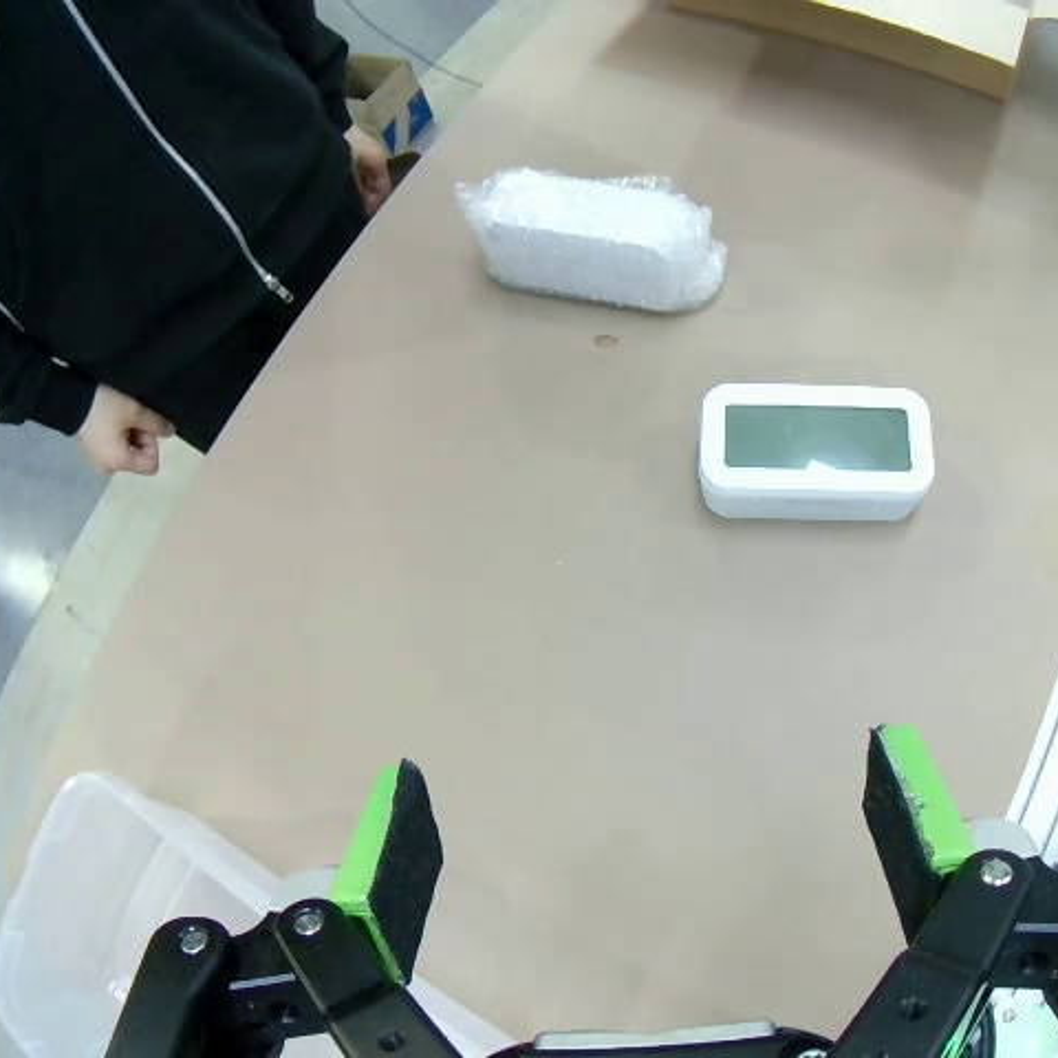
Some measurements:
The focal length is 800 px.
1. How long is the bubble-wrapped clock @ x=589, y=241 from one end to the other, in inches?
6.8 in
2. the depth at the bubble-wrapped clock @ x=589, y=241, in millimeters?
483 mm
